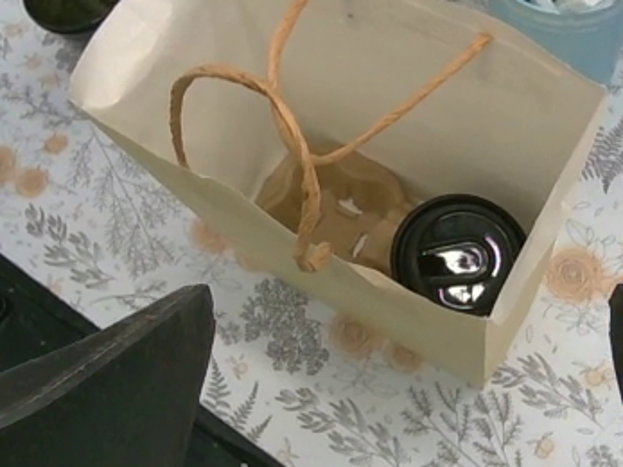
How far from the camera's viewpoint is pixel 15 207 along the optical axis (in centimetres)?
64.4

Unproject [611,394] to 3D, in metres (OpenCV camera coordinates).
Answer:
(0.215, 0.116, 0.485)

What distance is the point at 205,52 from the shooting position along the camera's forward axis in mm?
386

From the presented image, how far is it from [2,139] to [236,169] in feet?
0.921

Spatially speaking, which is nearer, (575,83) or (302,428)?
(575,83)

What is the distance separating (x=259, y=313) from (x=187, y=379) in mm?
428

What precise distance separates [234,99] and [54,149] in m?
0.278

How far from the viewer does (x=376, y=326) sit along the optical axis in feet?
1.666

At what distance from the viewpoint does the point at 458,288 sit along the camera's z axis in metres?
0.418

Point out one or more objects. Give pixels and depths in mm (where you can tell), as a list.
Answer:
- brown carrier (325, 205)
- coffee cup (456, 255): 421 mm

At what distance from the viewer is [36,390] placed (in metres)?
0.095

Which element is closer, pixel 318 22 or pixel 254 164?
pixel 318 22

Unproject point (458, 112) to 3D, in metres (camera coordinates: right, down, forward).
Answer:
(0.080, -0.066, 0.376)

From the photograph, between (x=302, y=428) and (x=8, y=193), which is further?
(x=8, y=193)

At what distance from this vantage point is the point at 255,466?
53.0 centimetres

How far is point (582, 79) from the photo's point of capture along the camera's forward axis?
0.915ft

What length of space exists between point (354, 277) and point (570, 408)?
0.893ft

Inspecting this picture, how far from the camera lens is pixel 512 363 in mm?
508
